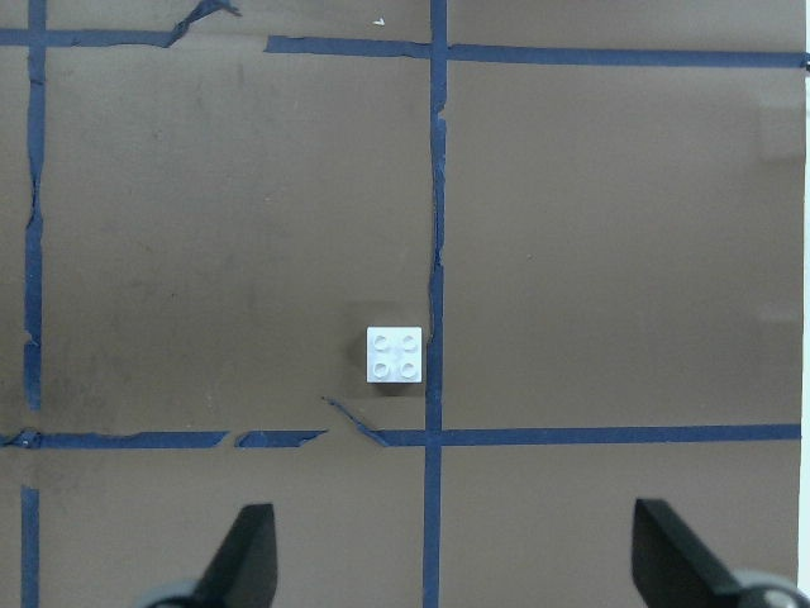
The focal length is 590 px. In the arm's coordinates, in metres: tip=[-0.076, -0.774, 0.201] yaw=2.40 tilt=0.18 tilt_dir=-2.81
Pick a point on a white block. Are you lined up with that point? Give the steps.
White block: pixel (392, 347)
Where the gripper would land: (401, 413)
Gap right in the picture: about -0.006 m
Gap up in the picture: about 0.041 m
Picture right, in the arm's axes = (cos(yaw), sin(yaw)) = (cos(2.40), sin(2.40)) = (-0.737, 0.675)
Picture up, in the arm's axes = (-sin(yaw), cos(yaw)) = (-0.675, -0.737)
Move = gap right * picture right + gap up * picture up = -0.006 * (-0.737, 0.675) + 0.041 * (-0.675, -0.737) = (-0.023, -0.034) m
New position = tip + move = (-0.076, -0.774) + (-0.023, -0.034) = (-0.099, -0.808) m
Distance to move = sqrt((-0.023)^2 + (-0.034)^2) = 0.041 m
Lined up (within 0.02 m)? 0.041 >= 0.02, so no
